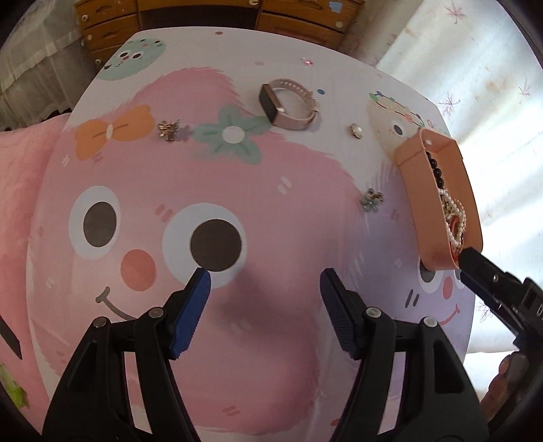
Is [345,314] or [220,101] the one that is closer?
[345,314]

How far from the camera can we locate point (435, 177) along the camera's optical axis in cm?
23.1

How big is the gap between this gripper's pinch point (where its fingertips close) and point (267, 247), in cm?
3.8

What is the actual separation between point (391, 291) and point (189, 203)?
0.709 ft

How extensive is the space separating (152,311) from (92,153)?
192mm

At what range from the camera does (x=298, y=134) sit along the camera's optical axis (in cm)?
20.4

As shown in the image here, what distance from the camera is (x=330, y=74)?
0.25 m

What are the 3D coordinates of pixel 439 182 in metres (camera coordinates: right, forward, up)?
(0.252, 0.223, 0.044)

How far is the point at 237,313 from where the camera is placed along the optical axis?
0.491 ft

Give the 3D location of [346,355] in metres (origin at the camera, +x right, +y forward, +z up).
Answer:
(0.077, 0.154, -0.135)

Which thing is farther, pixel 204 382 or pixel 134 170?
pixel 134 170

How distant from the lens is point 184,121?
18.4 centimetres

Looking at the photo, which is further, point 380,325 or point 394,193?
point 394,193

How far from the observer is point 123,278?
0.14m

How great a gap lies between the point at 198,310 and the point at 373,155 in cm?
23.6

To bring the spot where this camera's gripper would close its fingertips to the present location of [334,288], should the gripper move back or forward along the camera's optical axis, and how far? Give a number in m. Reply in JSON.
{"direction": "back", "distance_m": 0.038}

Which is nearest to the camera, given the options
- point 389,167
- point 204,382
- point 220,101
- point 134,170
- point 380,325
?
point 380,325

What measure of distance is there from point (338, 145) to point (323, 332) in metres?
0.19

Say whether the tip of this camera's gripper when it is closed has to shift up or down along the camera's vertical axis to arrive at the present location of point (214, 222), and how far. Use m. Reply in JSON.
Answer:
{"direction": "up", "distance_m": 0.027}

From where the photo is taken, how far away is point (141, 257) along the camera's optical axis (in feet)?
0.48

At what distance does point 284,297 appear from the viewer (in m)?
0.16

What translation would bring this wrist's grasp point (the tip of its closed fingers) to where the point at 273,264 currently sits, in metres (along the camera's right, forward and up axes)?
(0.006, 0.035, -0.007)

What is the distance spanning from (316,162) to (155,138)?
0.16 metres

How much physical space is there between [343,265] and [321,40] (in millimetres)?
864

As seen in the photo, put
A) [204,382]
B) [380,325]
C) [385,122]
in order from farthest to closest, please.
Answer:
[385,122] > [204,382] > [380,325]

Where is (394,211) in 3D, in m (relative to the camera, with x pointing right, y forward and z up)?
(0.146, 0.204, 0.002)

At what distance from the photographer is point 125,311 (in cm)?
13.1
